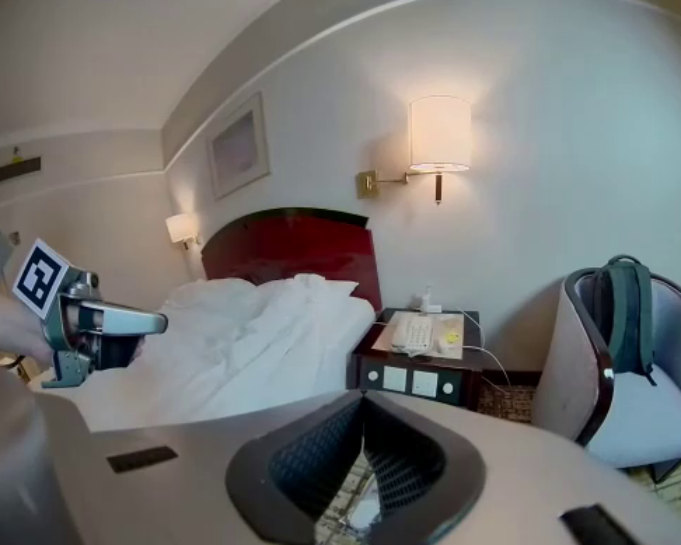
Now find how far pixel column 332, row 352 is from pixel column 388, row 250.
A) 606 millimetres B) 324 millimetres C) 174 millimetres
A) 606 millimetres
Could you check which is nearer to the camera, pixel column 409, row 352 or pixel column 388, row 250?
A) pixel column 388, row 250 B) pixel column 409, row 352
B) pixel column 409, row 352
Assess if pixel column 201, row 293 is at a larger distance from the camera than pixel column 398, row 418.
A) No B) Yes
B) Yes
Compute the depth of pixel column 498, row 178 in camera coordinates.
A) 744 millimetres B) 2112 millimetres C) 442 millimetres D) 1254 millimetres
A) 744 millimetres
Please give distance of pixel column 409, row 352 from pixel column 498, row 178.
A) 835 millimetres B) 1657 millimetres
A) 835 millimetres
Which one is deeper in the image, pixel column 332, row 352 or pixel column 416, row 419?
A) pixel column 416, row 419 B) pixel column 332, row 352
B) pixel column 332, row 352
